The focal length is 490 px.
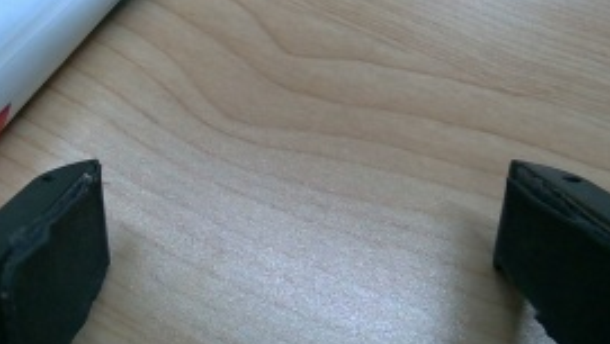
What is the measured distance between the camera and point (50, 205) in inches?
2.68

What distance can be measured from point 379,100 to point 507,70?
0.036 metres

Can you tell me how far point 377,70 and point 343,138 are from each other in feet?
0.074

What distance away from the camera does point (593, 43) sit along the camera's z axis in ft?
0.452

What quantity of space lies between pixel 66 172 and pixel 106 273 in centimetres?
3.0

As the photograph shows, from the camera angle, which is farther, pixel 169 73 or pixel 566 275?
pixel 169 73

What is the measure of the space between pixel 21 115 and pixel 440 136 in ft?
0.337

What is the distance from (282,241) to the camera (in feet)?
0.348

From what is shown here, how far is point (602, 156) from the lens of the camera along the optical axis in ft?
0.400

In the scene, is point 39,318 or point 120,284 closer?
point 39,318

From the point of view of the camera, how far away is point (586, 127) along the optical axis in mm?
125

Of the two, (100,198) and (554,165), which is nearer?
(100,198)

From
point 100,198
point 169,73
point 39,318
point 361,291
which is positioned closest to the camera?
point 39,318

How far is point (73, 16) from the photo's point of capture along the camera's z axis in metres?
0.112

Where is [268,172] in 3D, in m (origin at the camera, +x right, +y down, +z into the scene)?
(-0.009, 0.000, 0.113)

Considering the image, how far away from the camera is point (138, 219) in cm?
10.5

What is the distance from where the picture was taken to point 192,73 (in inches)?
4.88

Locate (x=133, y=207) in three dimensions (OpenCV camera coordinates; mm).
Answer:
(-38, 8, 106)

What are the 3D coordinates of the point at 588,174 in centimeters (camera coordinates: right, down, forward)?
(6.5, 0.0, 12.0)

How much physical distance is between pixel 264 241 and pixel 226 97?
0.039 m

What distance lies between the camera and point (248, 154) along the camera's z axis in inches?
4.51

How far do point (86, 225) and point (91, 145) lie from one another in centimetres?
4.2

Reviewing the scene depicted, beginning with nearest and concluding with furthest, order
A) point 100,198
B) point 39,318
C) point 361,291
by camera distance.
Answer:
point 39,318
point 100,198
point 361,291
